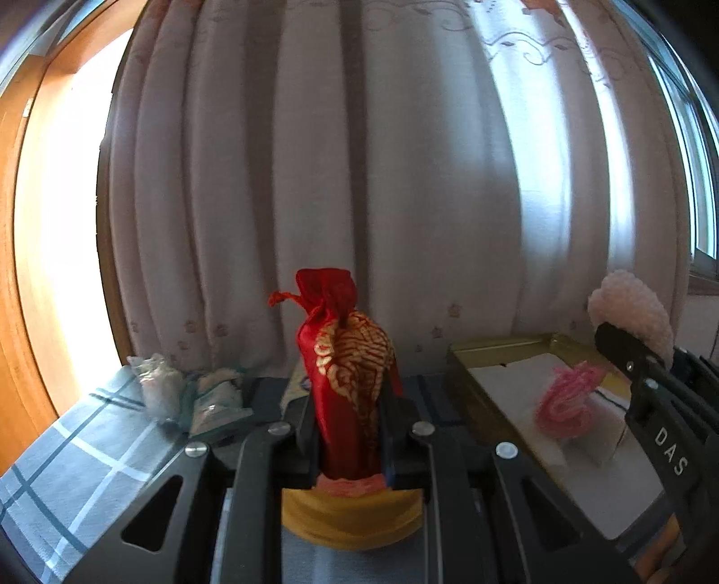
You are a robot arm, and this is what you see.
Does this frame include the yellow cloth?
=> no
Say whether the pale pleated curtain at <360, 180> is located less than 20 inches from the camera that shot this.
=> yes
Estimate the distance between the camera and the red drawstring pouch. Measure in inches.
=> 3.5
How far away does the spot at pixel <147, 399> sit from the point where this was shot? Measure in inches.
=> 8.8
